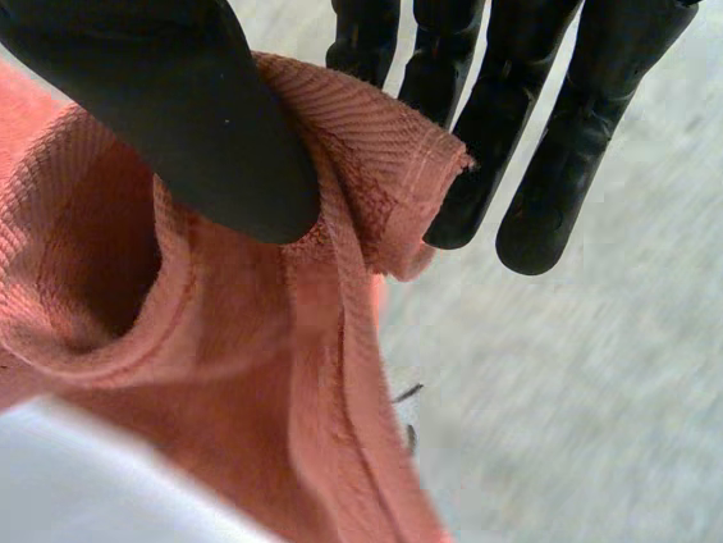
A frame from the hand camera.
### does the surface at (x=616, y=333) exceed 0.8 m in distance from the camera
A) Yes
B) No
B

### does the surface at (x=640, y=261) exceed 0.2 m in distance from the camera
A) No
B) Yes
B

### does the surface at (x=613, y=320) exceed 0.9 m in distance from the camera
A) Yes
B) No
B

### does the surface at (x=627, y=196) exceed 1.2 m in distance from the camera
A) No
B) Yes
A

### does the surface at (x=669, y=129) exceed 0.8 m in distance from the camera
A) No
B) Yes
A

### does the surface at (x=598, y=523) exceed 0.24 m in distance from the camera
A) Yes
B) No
A

